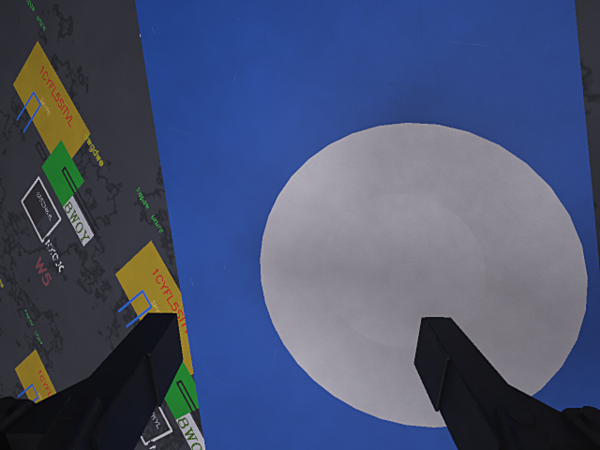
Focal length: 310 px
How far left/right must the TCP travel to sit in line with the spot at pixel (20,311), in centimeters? 30 centimeters to the left
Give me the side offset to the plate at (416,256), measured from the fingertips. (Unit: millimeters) 63 millimeters to the right
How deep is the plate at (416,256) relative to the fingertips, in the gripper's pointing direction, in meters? 0.07 meters
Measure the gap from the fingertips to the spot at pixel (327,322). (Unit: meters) 0.09 meters
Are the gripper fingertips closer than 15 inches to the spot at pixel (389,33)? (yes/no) yes
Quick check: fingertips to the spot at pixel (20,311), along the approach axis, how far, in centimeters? 20 centimeters
